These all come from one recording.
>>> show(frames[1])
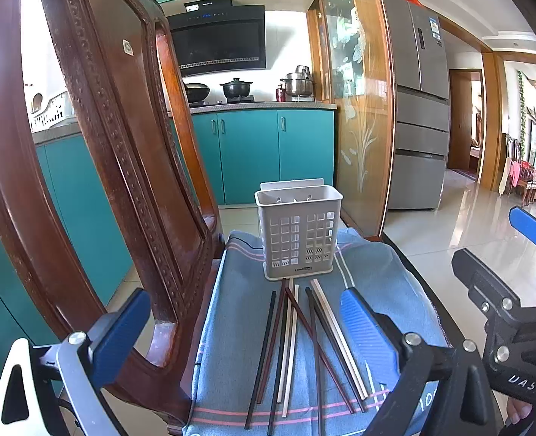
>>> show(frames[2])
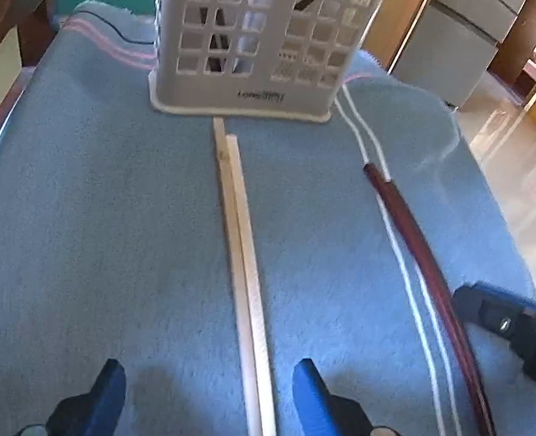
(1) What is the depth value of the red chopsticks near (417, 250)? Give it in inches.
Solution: ~8.0 inches
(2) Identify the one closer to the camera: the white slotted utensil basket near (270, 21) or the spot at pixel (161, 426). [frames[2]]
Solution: the spot at pixel (161, 426)
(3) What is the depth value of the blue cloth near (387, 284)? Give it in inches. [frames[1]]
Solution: ~15.4 inches
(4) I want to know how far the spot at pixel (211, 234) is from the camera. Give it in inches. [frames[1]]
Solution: ~17.3 inches
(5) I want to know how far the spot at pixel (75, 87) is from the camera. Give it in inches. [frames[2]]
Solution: ~7.3 inches
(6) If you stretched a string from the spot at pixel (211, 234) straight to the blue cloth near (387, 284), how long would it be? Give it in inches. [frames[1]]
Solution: ~14.0 inches
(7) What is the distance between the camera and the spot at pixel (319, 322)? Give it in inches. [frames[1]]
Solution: ~13.3 inches
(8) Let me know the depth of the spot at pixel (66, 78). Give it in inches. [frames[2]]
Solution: ~7.2 inches
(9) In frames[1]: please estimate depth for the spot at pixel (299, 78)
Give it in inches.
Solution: ~68.7 inches
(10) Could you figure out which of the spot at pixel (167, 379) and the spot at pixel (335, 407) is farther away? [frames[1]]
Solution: the spot at pixel (335, 407)
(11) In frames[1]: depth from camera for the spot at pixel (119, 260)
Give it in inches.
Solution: ~39.2 inches
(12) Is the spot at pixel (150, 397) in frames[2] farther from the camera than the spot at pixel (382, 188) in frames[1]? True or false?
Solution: false
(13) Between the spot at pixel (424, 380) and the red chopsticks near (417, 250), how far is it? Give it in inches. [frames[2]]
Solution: ~3.0 inches
